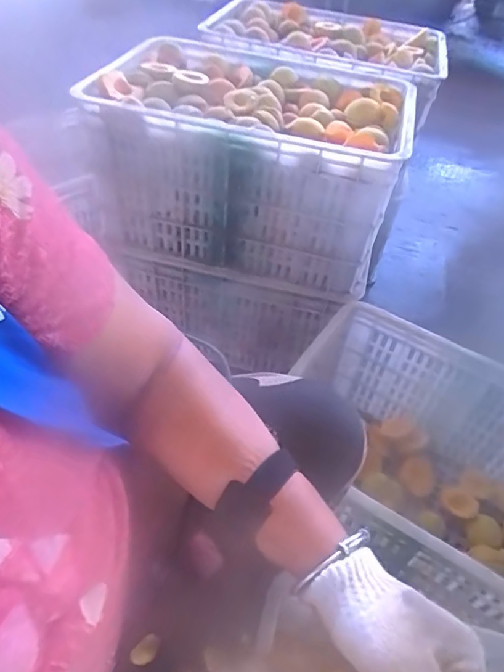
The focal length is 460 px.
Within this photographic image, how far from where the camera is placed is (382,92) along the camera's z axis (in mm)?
826

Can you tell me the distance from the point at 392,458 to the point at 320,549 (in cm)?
59.2

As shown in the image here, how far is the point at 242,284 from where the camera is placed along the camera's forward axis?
857 millimetres

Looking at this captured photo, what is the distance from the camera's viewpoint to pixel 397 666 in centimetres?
25.2

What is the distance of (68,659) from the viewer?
0.800 ft

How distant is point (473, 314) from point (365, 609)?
1239mm

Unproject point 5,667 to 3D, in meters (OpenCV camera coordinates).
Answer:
(-0.110, 0.148, 0.207)

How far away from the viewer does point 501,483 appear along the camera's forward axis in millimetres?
870

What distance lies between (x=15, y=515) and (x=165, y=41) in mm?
916

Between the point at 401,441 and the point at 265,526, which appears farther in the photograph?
the point at 401,441

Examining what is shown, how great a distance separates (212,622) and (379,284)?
905mm

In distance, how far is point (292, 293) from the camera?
841 mm

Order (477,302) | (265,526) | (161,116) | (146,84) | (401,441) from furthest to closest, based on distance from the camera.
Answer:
1. (477,302)
2. (401,441)
3. (146,84)
4. (161,116)
5. (265,526)

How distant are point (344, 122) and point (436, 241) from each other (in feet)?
2.582

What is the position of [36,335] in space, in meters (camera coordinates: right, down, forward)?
(-0.120, 0.000, 0.258)

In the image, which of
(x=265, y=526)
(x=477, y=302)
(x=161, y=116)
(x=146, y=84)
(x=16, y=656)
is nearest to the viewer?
(x=16, y=656)

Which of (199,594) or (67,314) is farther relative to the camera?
(199,594)

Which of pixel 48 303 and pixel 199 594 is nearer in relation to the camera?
pixel 48 303

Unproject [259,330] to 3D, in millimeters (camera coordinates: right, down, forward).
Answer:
(15, -12, 923)

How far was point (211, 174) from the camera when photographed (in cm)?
72.5

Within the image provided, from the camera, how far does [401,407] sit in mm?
911

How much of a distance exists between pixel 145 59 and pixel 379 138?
0.452 m

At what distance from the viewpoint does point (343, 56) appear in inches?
35.62
